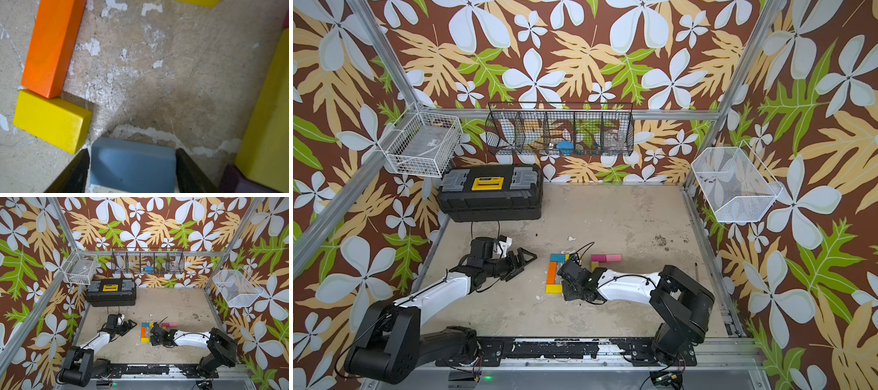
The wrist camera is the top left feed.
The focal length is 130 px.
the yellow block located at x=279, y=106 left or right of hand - right
